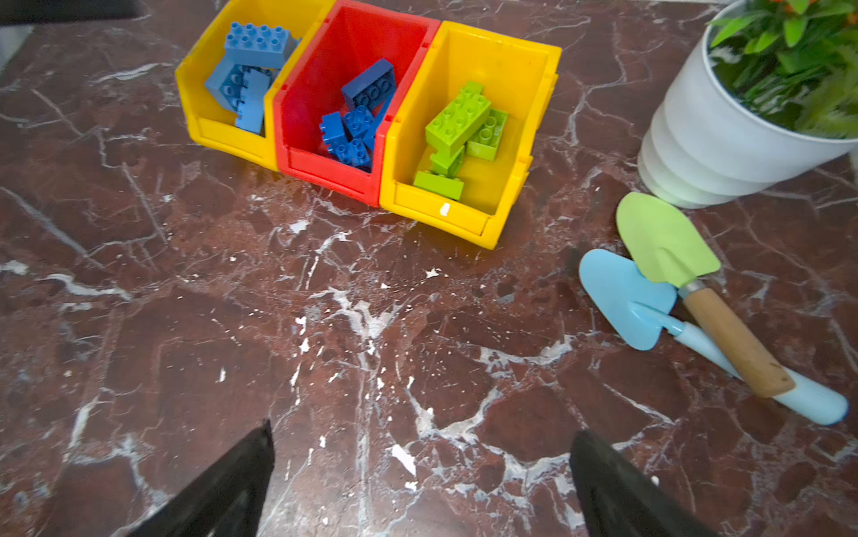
- To grab the white flower pot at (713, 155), do I steer left or right?
- right
- For the fingers to point straight at the lego at (371, 88), how much horizontal and vertical travel is needed, in cm?
- 5 cm to the left, 11 cm up
- Can you tell how far the white flower pot is from the camera, in cm?
- 24 cm
- If the hand keeps moving straight where it points, how far until the fingertips are level with the light blue trowel at (632, 300), in cm?
- 17 cm
- What is the distance that the fingertips are from the green trowel at (671, 254), in cm?
- 32 cm
- Do the fingers need to come up or go down in the wrist cam's view to aim at the white flower pot?
- up
- The light blue trowel at (632, 300), left of the hand or right of it?
- right
